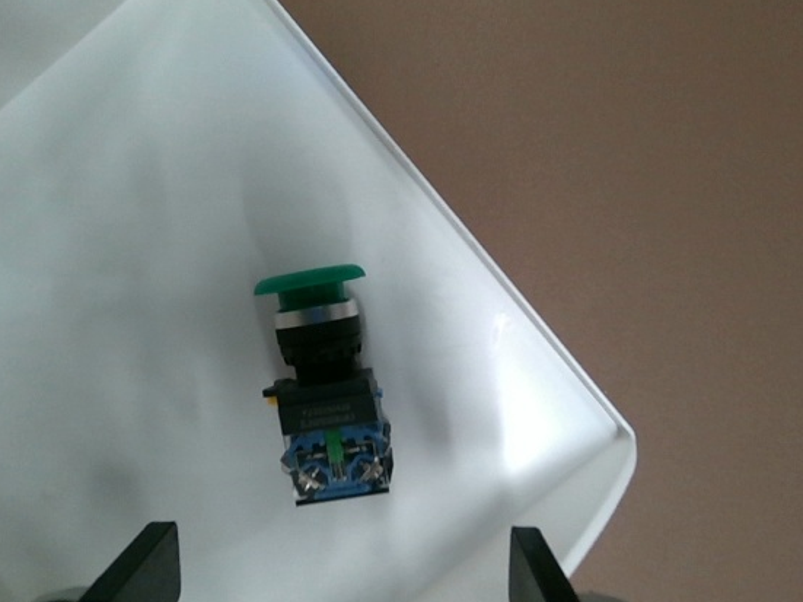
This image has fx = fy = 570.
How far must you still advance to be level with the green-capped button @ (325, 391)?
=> About 31mm.
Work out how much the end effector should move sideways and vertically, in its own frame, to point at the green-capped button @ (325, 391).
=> 10mm to the left and 37mm up.
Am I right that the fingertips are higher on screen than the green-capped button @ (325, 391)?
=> No.
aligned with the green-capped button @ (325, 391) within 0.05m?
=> Yes
